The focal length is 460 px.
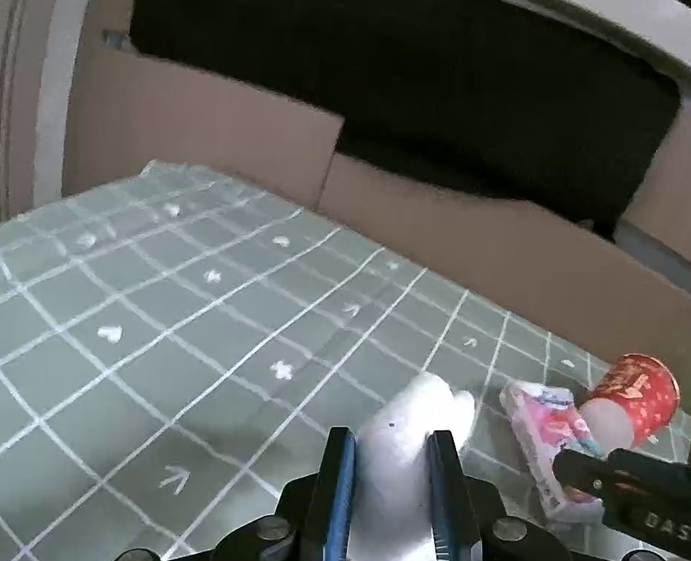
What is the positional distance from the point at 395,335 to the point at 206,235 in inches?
6.77

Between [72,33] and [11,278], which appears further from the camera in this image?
[72,33]

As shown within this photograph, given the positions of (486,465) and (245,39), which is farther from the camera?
(245,39)

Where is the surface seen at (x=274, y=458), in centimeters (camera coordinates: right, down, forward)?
(-3.5, 8.2, 20.1)

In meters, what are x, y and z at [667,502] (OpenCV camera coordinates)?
(0.130, 0.088, 0.135)

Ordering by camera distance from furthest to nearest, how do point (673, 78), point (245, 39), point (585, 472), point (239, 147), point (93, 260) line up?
point (239, 147) > point (245, 39) > point (673, 78) > point (93, 260) > point (585, 472)

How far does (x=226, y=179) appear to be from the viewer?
0.479 metres

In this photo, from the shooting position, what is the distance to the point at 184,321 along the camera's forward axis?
0.265 meters

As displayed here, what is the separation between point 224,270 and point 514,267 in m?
0.289

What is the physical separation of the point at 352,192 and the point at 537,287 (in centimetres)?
22.3

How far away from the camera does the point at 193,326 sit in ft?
0.863

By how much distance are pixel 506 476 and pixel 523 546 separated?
190mm

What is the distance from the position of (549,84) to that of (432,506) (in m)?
0.390

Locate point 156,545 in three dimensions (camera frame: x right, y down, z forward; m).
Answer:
(-0.076, 0.099, 0.145)

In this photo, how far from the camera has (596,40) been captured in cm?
33.8

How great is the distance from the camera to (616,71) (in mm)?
332

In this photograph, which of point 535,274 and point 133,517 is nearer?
point 133,517

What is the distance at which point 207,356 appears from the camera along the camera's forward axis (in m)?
0.246

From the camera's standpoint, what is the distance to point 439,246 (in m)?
0.477

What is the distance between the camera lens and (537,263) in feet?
1.433

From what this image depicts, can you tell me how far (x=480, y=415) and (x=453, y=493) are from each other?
0.205 m

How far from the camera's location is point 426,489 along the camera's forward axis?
0.340ft

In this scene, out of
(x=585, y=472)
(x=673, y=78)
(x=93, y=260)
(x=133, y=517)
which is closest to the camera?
(x=133, y=517)
